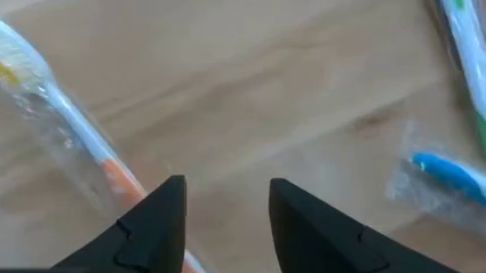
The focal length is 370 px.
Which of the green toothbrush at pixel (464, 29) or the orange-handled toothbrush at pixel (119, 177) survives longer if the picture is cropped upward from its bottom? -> The green toothbrush
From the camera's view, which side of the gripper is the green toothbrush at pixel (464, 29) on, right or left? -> Right
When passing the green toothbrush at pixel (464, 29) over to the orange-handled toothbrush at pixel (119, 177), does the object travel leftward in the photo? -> Yes
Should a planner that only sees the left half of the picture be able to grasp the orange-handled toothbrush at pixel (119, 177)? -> Yes
